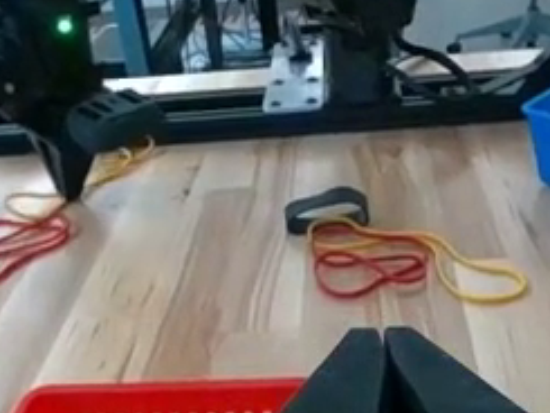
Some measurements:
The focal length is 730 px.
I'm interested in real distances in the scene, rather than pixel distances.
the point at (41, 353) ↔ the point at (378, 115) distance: 33.3 centimeters
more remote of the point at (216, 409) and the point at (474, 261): The point at (474, 261)
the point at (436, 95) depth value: 59.9 centimeters
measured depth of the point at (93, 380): 37.0 centimeters
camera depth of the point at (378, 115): 60.1 centimeters
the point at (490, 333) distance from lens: 36.4 centimeters
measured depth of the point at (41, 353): 39.4 centimeters
